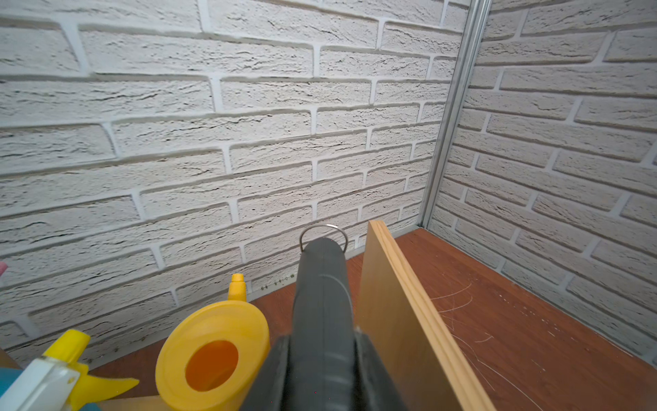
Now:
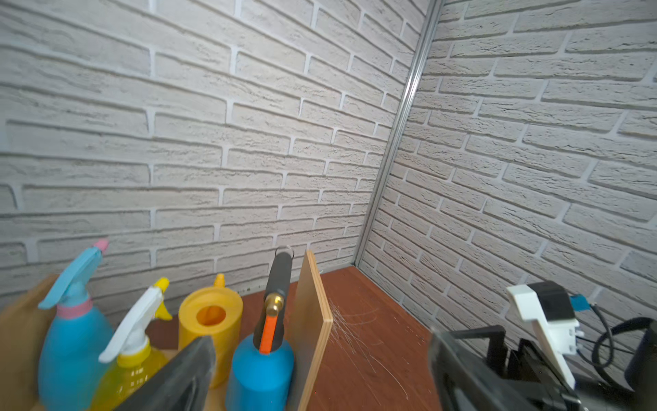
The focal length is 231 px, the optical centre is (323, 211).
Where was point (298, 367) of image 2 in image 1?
out of view
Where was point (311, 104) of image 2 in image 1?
out of view
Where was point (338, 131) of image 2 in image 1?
[387, 24]
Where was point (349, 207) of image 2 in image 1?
[410, 148]
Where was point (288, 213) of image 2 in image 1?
[327, 170]
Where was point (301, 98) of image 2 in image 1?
out of view
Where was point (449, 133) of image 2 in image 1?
out of view
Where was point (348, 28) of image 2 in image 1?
out of view
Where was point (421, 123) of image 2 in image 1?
out of view
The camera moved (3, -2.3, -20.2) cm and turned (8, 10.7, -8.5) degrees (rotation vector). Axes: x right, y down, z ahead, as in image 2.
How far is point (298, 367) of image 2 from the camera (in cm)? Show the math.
In image 1: out of view, so can't triangulate
Depth by eye: about 33.7 cm
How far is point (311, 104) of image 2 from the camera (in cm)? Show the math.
In image 1: out of view, so can't triangulate
Depth by eye: about 60.3 cm
